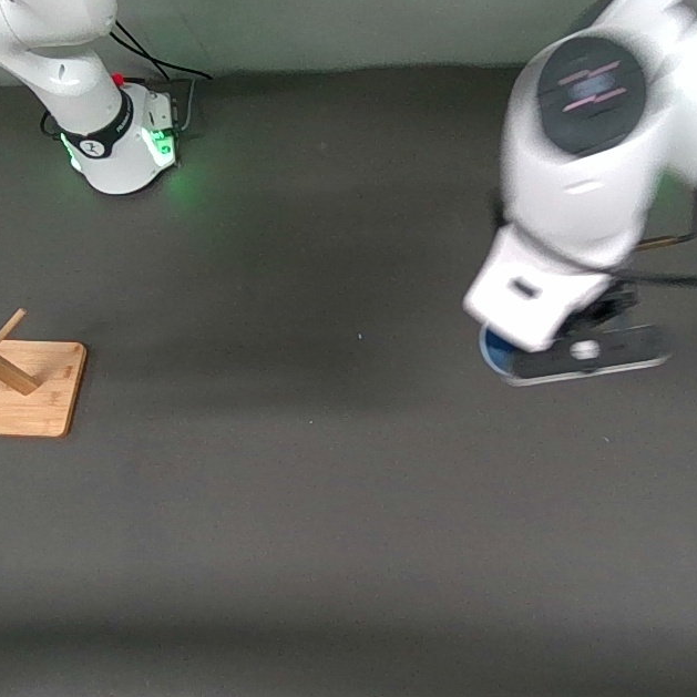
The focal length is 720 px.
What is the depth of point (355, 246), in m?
1.21
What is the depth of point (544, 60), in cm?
38.4
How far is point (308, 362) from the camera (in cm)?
114.3
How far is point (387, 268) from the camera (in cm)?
119.7
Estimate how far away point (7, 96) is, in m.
1.36
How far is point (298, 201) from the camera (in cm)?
124.5
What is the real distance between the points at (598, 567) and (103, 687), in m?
0.70
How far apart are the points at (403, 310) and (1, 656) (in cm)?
76.6
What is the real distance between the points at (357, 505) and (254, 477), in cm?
16.2
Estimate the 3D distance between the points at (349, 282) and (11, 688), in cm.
76.6
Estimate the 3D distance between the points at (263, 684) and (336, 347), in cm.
50.6
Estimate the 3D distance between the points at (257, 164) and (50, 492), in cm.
64.5
